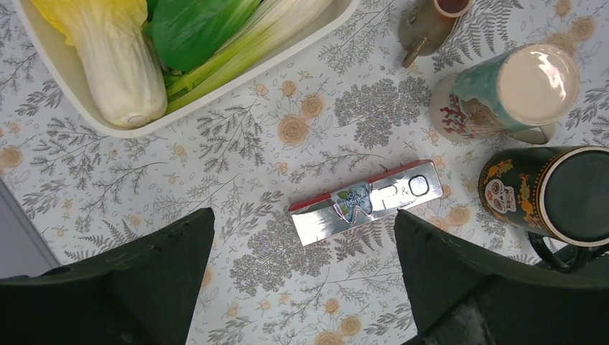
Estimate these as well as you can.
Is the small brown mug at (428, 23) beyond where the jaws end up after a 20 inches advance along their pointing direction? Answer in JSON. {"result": false}
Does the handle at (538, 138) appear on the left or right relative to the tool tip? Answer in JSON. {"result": "right"}
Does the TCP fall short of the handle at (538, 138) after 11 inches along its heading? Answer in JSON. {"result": false}
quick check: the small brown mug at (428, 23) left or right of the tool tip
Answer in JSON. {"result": "right"}
